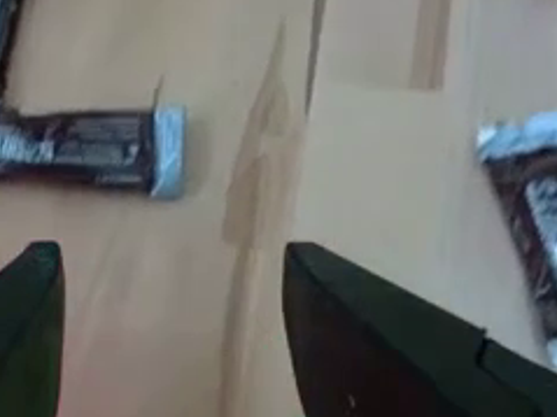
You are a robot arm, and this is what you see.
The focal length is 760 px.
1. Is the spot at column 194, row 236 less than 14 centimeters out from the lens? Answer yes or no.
no
